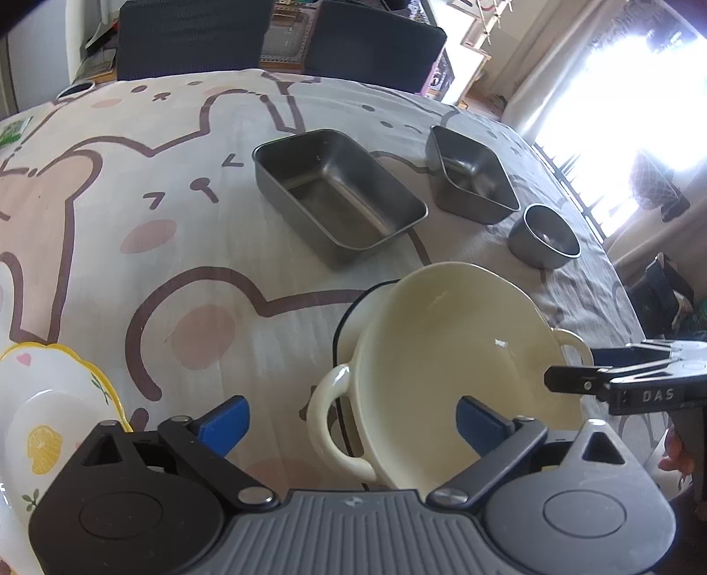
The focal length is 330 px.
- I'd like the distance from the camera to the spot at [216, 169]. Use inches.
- 10.7 inches
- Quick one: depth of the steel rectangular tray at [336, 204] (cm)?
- 29.7 centimeters
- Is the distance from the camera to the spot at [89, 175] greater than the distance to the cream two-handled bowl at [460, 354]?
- yes
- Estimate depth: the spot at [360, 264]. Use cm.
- 27.2 centimeters
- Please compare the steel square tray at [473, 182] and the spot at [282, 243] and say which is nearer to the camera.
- the spot at [282, 243]
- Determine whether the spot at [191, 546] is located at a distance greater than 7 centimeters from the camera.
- no
